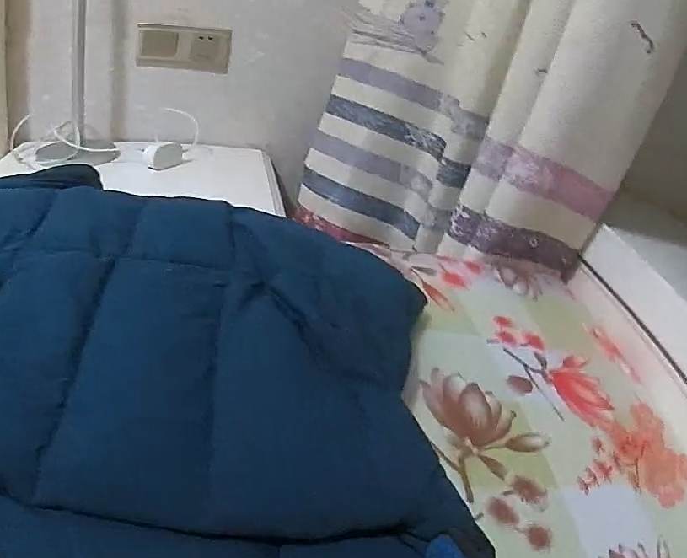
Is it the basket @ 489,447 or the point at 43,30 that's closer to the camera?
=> not found
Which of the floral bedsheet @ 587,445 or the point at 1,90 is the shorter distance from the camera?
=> floral bedsheet @ 587,445
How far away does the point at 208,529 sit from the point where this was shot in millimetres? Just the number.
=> 129
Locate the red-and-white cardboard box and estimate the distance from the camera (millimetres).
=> not found
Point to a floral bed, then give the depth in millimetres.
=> 629,479, 238 mm
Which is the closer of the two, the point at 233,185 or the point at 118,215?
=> point at 118,215
